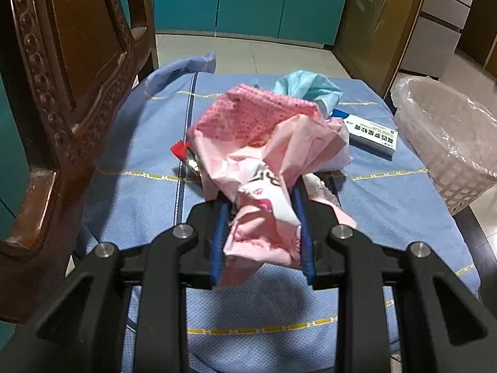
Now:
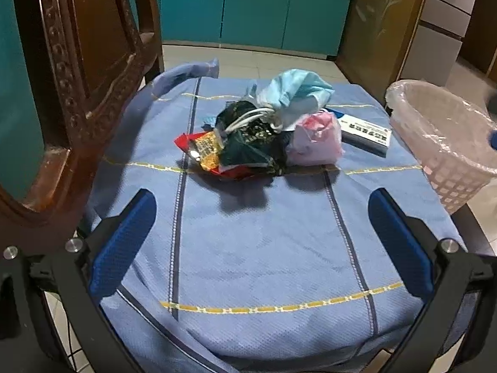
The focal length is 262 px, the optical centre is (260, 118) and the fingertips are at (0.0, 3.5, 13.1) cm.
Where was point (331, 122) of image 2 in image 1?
[341, 130]
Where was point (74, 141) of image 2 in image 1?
[60, 162]
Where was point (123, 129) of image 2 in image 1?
[115, 134]
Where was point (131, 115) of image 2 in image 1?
[123, 117]
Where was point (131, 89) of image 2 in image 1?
[123, 92]
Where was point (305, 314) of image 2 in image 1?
[312, 332]
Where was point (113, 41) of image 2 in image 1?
[102, 40]
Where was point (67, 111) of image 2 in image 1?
[50, 128]
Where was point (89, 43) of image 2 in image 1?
[74, 44]
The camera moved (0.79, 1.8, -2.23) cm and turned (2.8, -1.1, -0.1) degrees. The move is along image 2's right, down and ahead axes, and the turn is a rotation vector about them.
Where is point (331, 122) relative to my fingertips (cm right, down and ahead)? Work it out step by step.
Match in image 1: (341, 130)
Lens distortion: small
Without the rotation = (341, 130) rotated by (-2.8, 1.1, 0.1) degrees = (347, 143)
Parallax in y = 143 - 122 = 21 px
Pixels from centre = 143 - 118 = 25 px
Depth = (focal length × move down - pixels from centre × move ahead) / parallax = (262 × 1.8 - 25 × (-2.23)) / 21 = (471.6 - (-55.75)) / 21 = 527.35 / 21 = 25.1 cm
Right of the camera ≈ 7.0 cm
Down from the camera ≈ 0.4 cm
Offset = (right, down, depth) - fingertips = (7.0, 0.4, 25.1) - (0.0, 3.5, 13.1) = (7.0, -3.1, 12.0) cm
Is that point where the fingertips would close? no
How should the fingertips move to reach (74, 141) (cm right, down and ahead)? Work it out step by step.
Match in image 1: (60, 162)
Lens distortion: too large to triangulate
Depth by eye ≈ 15.8 cm
Right of the camera ≈ -13.9 cm
Down from the camera ≈ 1.7 cm
Offset = (right, down, depth) - fingertips = (-13.9, 1.7, 15.8) - (0.0, 3.5, 13.1) = (-13.9, -1.8, 2.7) cm
Is that point where the fingertips would close? no
